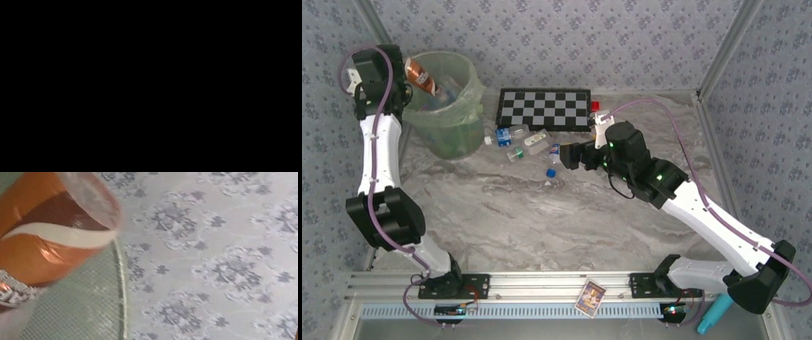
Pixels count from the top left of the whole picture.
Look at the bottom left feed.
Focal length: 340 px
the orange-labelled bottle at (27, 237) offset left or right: 4.7 cm left
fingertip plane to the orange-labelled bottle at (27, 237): 7.0 cm
